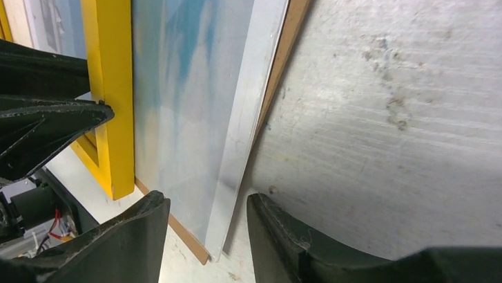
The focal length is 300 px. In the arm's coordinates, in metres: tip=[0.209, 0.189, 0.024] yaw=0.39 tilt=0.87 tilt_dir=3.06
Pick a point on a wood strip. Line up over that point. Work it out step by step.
Wood strip: pixel (192, 242)
Going straight down, the gripper lands at: (229, 185)
Gap right in the image ≈ -0.032 m
Gap up in the image ≈ -0.066 m
Image right, in the arm's axes = (cos(yaw), sin(yaw)) = (cos(0.39), sin(0.39)) = (0.925, 0.380)
Image up, in the arm's axes = (-sin(yaw), cos(yaw)) = (-0.380, 0.925)
Move = gap right · image right + gap up · image up = -0.032 · (0.925, 0.380) + (-0.066) · (-0.380, 0.925) = (-0.005, -0.073) m
Target = tip + move = (0.209, 0.189) + (-0.005, -0.073) = (0.204, 0.116) m
Distance to move = √((-0.005)² + (-0.073)²) = 0.073 m
Already lined up (within 0.02 m)? 0.073 ≥ 0.02, so no
